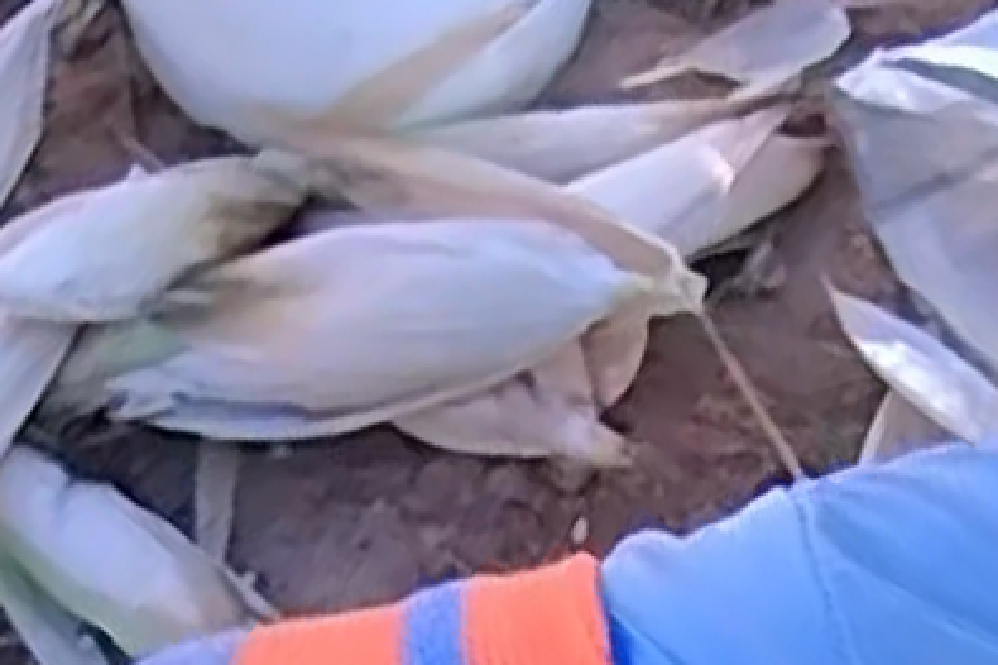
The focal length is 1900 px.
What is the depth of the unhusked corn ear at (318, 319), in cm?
83.0
